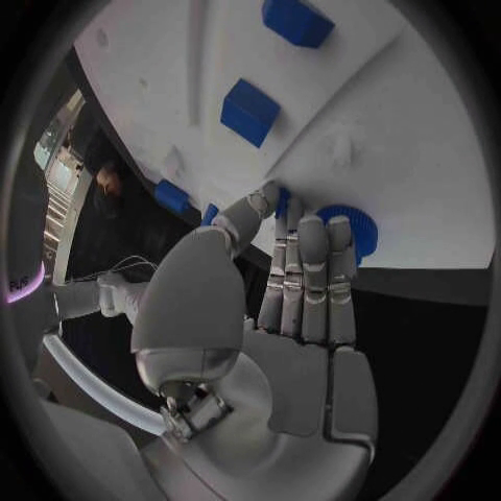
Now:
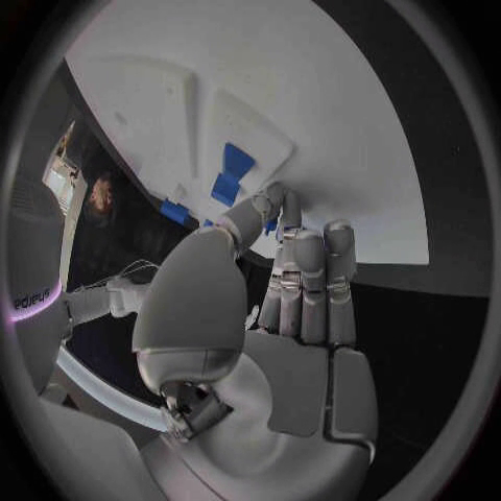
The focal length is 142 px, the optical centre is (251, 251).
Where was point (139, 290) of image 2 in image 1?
[130, 288]
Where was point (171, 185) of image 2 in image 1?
[164, 152]
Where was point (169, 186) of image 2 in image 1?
[161, 154]
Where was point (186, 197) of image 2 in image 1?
[184, 175]
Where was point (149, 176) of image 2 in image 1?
[137, 142]
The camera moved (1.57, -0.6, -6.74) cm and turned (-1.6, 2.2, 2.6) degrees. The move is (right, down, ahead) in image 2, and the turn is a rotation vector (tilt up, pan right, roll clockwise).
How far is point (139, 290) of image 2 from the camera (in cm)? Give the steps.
In image 1: (130, 288)
Lens distortion: too large to triangulate
Estimated depth ≈ 37.4 cm
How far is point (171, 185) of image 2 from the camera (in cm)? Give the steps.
In image 1: (164, 152)
Lens distortion: too large to triangulate
Estimated depth ≈ 18.5 cm
